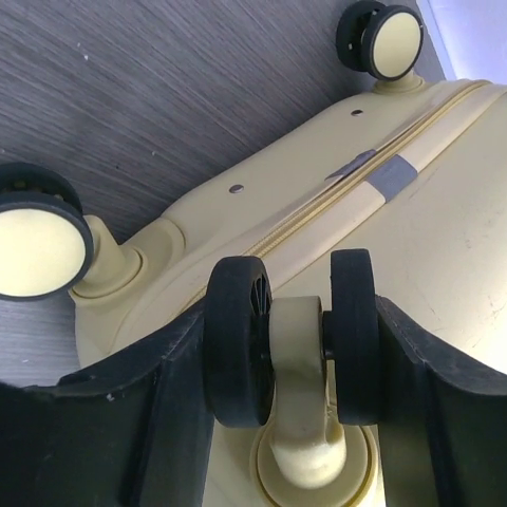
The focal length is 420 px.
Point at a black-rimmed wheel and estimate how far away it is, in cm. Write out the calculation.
Position in the image: (353, 322)
Opposite edges: (345, 251), (360, 424)
Span in the image = √((360 - 345)² + (424 - 251)²) = 174 px
Real span ≈ 5.2 cm
Depth = focal length · real span / span in the image = 420 · 5.2 / 174 = 12.6 cm
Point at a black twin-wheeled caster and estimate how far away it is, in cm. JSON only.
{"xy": [378, 37], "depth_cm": 33.3}
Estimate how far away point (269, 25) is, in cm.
29.1
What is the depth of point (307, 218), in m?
0.23
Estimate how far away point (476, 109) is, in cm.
31.7
